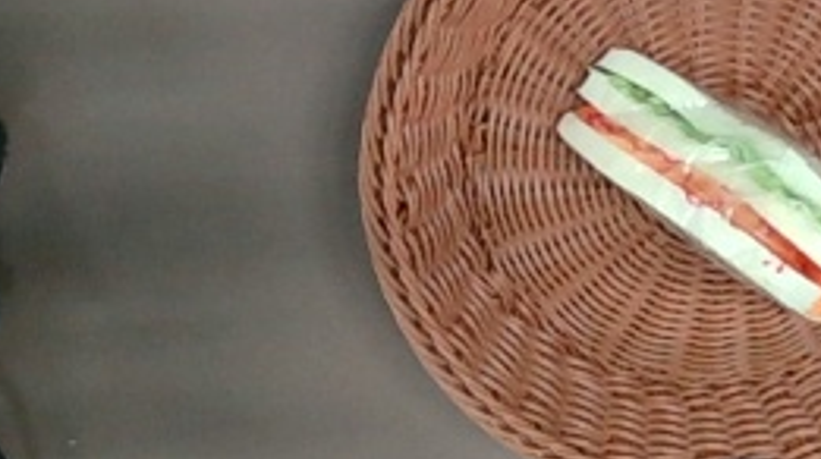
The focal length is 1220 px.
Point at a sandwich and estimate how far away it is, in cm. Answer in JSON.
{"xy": [737, 187], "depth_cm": 45.4}
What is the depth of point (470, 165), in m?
0.546
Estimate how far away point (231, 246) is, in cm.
58.0
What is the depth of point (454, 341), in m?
0.533
